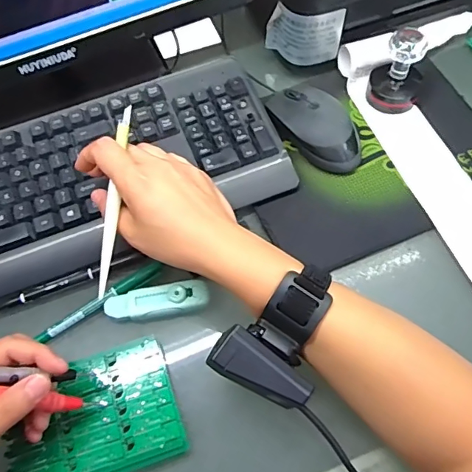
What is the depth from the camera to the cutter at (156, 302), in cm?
39.3
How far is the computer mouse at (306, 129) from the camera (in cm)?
46.1
